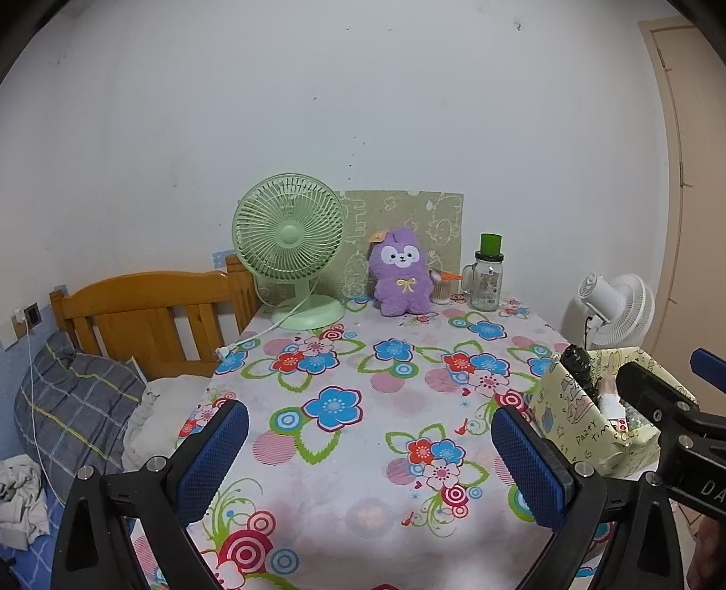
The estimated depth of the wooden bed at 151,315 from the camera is 0.733 metres.
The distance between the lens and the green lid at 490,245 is 0.637 metres.
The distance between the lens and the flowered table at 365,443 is 0.318 metres.
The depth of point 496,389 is 0.399 metres.
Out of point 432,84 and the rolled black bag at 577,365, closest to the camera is the rolled black bag at 577,365.
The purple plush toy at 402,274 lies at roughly 0.662 metres from the camera.
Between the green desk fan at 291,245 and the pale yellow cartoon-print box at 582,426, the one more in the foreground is the pale yellow cartoon-print box.
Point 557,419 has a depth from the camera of 0.262 metres.
